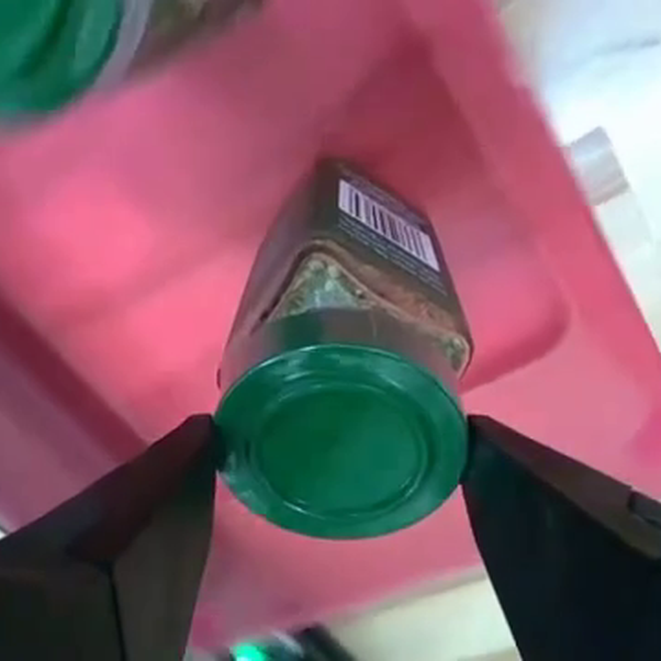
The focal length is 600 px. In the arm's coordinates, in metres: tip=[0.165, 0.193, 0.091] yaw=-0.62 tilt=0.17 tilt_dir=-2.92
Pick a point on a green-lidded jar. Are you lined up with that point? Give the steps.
Green-lidded jar: pixel (340, 415)
Going straight down, the gripper lands at: (341, 439)
Offset right in the image ≈ 0.000 m
Offset up in the image ≈ 0.011 m
Image right, in the arm's axes = (cos(yaw), sin(yaw)) = (cos(-0.62), sin(-0.62)) = (0.814, -0.581)
Image up, in the arm's axes = (-sin(yaw), cos(yaw)) = (0.581, 0.814)
Move = offset right × image right + offset up × image up = 0.000 × (0.814, -0.581) + 0.011 × (0.581, 0.814) = (0.006, 0.009) m
Goal = tip + move = (0.165, 0.193) + (0.006, 0.009) = (0.171, 0.202) m
Distance to move = √(0.006² + 0.009²) = 0.011 m
Lined up (within 0.02 m)? 0.011 < 0.02, so yes
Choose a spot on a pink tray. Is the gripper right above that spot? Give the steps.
Pink tray: pixel (100, 208)
Going straight down, the gripper lands at: (341, 439)
Offset right in the image ≈ -0.083 m
Offset up in the image ≈ 0.015 m
Image right, in the arm's axes = (cos(yaw), sin(yaw)) = (cos(-0.62), sin(-0.62)) = (0.814, -0.581)
Image up, in the arm's axes = (-sin(yaw), cos(yaw)) = (0.581, 0.814)
Move = offset right × image right + offset up × image up = -0.083 × (0.814, -0.581) + 0.015 × (0.581, 0.814) = (-0.059, 0.060) m
Goal = tip + move = (0.165, 0.193) + (-0.059, 0.060) = (0.106, 0.253) m
Distance to move = √((-0.059)² + 0.060²) = 0.084 m
Lined up (within 0.02 m)? 0.084 ≥ 0.02, so no
